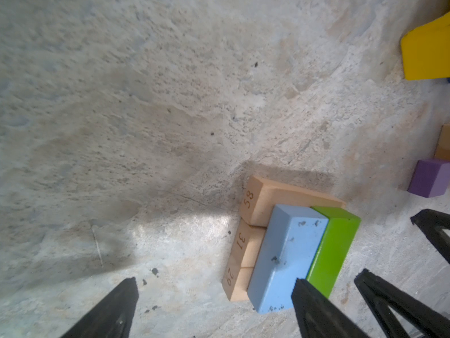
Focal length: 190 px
Would pulling the yellow block seen at (443,47) toward the light-blue bar seen at (296,227) mean dragging it to the left in the image?
=> Yes.
As the camera sees it, are both 'the gripper isn't right of the light-blue bar seen at (296,227)' and 'the light-blue bar seen at (296,227) isn't left of the gripper' true?
=> Yes.
A vertical partition drawn in the image halfway between the green bar seen at (344,223) and the yellow block seen at (443,47) splits the picture in two. Which part holds the green bar seen at (344,223): left or right?
=> Left.
